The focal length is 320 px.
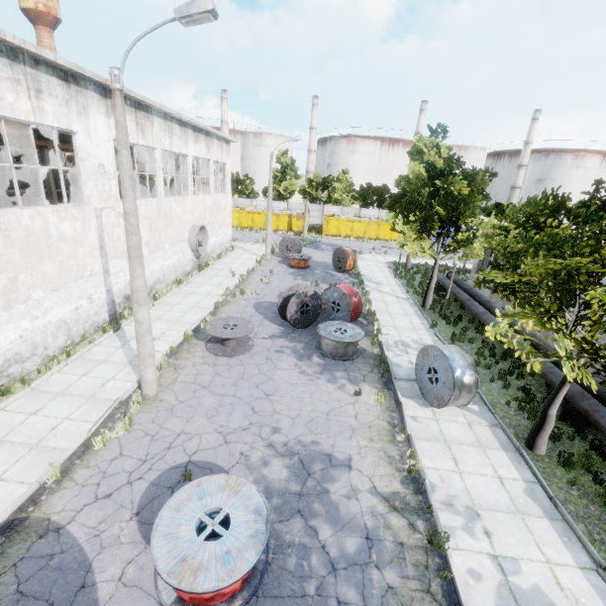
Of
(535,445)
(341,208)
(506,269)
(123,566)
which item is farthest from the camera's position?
(341,208)

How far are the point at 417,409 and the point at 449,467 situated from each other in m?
2.32

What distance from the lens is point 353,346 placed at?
44.3 feet

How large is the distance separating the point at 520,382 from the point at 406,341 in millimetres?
4712

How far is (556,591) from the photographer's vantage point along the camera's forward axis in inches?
238

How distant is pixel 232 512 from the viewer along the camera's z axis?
6039 mm

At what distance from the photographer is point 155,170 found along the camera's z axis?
684 inches

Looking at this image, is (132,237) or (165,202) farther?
(165,202)

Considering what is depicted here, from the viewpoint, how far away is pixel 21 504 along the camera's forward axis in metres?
6.71

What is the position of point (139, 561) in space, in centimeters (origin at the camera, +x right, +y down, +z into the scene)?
(-306, 482, 592)

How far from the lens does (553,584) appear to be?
20.2 feet

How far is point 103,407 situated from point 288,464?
5.95 m

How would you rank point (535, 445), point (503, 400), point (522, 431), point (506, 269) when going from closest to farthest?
point (506, 269) < point (535, 445) < point (522, 431) < point (503, 400)

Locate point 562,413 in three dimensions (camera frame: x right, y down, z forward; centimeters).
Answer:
(857, 363, 1060)

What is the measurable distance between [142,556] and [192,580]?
1728 mm

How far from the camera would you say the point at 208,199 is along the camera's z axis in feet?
81.5

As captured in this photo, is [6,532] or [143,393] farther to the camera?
[143,393]

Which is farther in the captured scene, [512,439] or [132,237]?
[512,439]

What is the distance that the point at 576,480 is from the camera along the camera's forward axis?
8.26m

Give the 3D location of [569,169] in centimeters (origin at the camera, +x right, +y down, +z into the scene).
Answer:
(5975, -2989, 7149)

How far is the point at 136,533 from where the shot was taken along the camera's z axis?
20.9ft

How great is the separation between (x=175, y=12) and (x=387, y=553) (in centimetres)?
1200

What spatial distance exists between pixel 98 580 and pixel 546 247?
1094 centimetres
